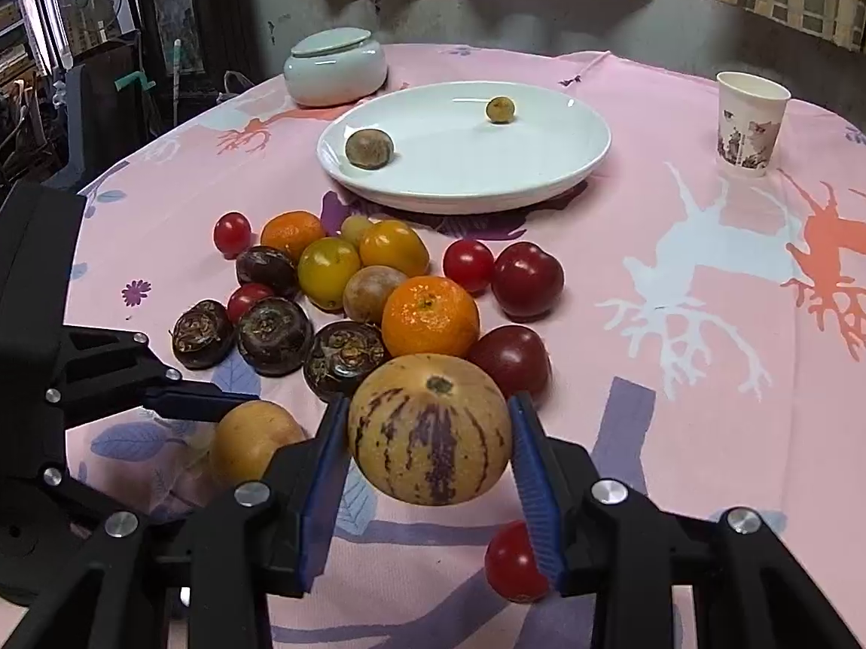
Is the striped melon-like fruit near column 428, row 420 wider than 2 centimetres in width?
Yes
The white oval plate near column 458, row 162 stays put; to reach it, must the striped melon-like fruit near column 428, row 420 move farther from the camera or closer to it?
Farther
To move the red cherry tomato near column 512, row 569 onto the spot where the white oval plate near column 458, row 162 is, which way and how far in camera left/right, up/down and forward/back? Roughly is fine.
Left: 1 centimetre, up: 21 centimetres, forward: 25 centimetres
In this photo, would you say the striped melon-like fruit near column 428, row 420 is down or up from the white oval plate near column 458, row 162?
Down
